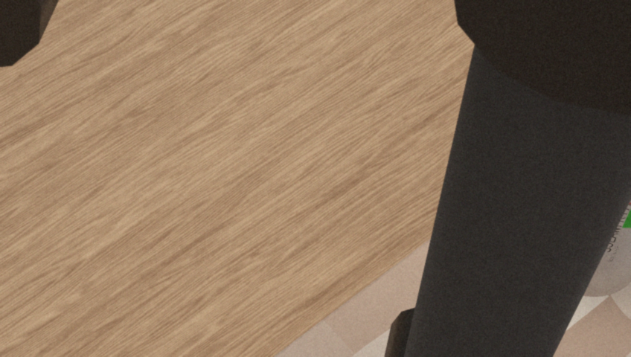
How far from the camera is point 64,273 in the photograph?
1553 mm

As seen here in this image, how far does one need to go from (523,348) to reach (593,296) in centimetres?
32.8

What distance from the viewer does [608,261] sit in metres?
0.775

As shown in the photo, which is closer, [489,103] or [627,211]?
[489,103]

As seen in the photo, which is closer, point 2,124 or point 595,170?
point 595,170

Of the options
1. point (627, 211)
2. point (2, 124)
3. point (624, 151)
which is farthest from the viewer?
point (2, 124)

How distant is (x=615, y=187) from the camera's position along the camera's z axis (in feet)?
1.315

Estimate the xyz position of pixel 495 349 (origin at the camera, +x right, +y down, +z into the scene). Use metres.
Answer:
(0.079, 0.075, 0.510)

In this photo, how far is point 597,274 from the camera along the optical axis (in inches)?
31.19

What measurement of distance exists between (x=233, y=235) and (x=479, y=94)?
1.213m

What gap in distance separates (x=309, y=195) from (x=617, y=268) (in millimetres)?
864

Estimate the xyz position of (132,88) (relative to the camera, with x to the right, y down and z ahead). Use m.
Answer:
(-0.269, -0.132, 1.716)

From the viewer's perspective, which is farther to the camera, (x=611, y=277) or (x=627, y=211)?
(x=611, y=277)

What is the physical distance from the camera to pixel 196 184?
5.343 feet

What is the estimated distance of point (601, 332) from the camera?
2.643 feet

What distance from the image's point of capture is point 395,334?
68.4 centimetres

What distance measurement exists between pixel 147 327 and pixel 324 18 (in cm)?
56.9

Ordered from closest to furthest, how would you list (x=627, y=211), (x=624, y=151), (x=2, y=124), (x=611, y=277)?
(x=624, y=151), (x=627, y=211), (x=611, y=277), (x=2, y=124)

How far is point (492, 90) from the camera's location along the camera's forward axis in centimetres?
37.9

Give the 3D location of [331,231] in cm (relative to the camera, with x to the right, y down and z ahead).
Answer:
(2.2, 7.3, 159.1)

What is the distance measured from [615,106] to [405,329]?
0.367 m

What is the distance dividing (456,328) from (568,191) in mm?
130

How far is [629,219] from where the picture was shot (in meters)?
0.729
